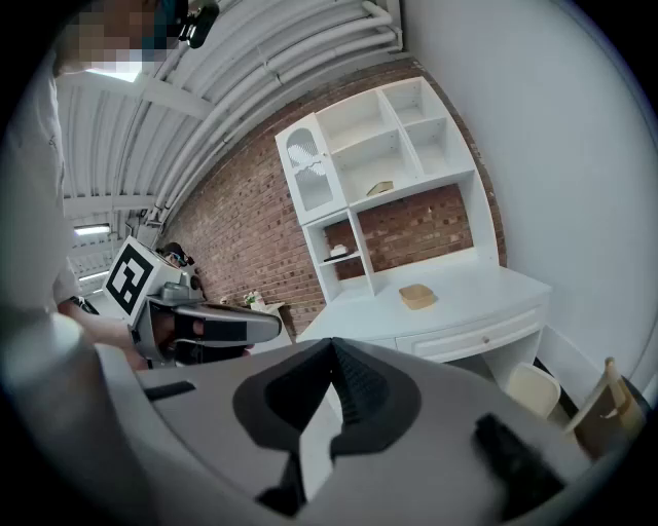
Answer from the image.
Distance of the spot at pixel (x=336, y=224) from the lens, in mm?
1125 millimetres.

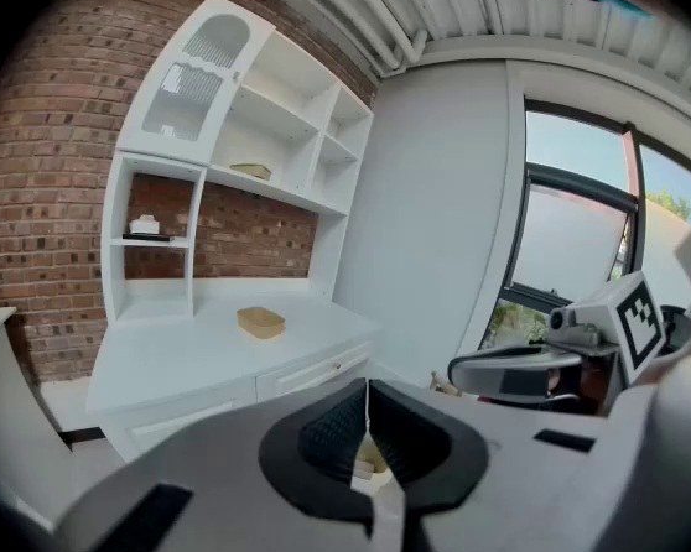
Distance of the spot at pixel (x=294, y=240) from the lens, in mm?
1176 millimetres.

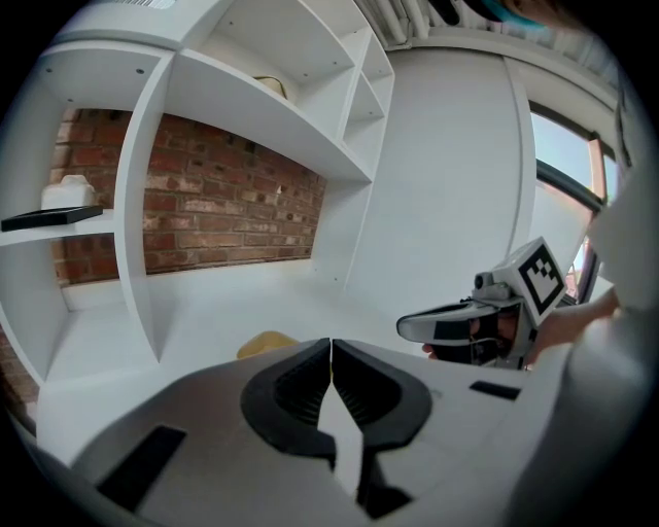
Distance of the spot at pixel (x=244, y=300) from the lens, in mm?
454 millimetres.

